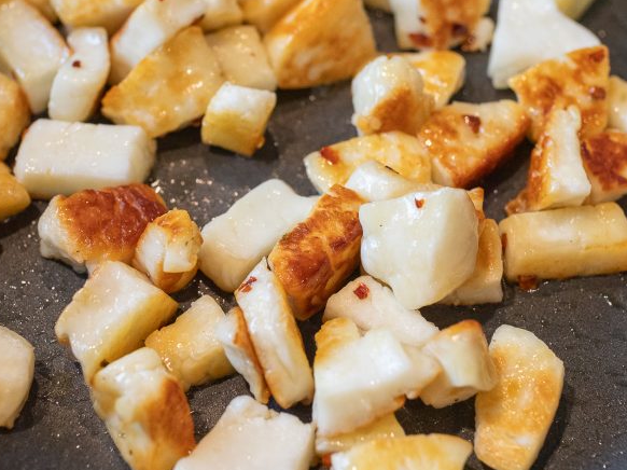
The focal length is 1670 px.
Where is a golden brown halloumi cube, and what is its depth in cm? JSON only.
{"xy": [275, 336], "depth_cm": 28.9}
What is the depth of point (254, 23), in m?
0.355
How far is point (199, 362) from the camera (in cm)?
29.7
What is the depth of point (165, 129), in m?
0.335
